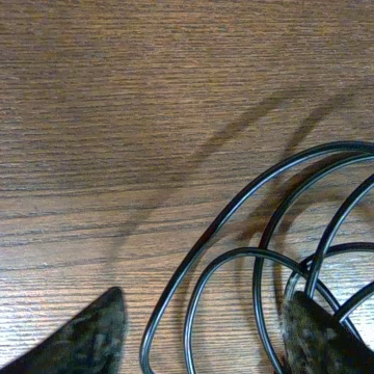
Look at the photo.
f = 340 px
Estimate the distance from the camera to pixel (370, 127). [inches] Roughly is fine.
Answer:
Approximately 5 in.
Please tell me the depth of pixel (74, 163) as seen from the camera. [inches] Roughly is fine.
Answer:
Looks like 5 in.
Estimate depth: pixel (131, 75). [inches] Roughly is fine.
Answer:
The camera is 5 in from pixel (131, 75).
In this picture, how far from the camera is pixel (240, 89)? [inches] Roughly is fine.
Answer:
5 in, roughly.
